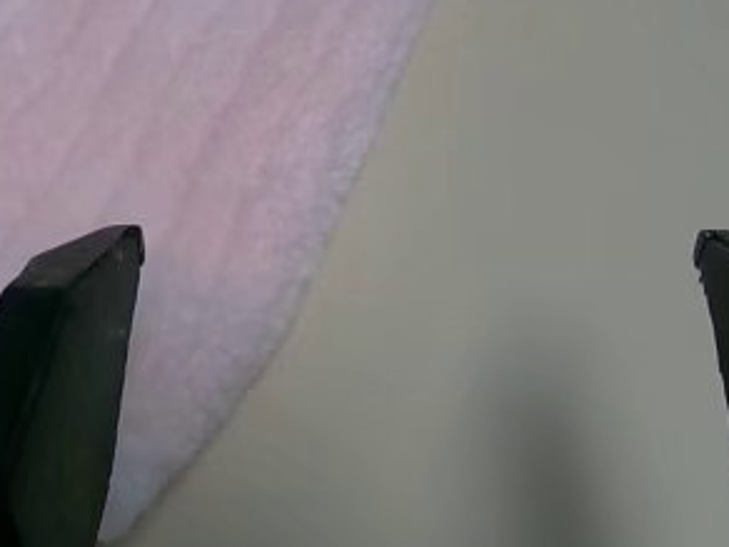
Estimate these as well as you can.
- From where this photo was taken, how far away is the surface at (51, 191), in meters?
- The surface at (51, 191) sits about 0.180 m away.
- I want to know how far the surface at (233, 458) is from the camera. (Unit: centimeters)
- Approximately 17.1 cm.
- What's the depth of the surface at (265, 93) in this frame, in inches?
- That's 7.6 in.
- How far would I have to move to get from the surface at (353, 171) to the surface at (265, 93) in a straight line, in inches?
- roughly 0.9 in
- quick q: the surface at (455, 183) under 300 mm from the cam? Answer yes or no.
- yes
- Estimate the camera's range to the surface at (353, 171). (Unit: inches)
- Its depth is about 7.6 in.
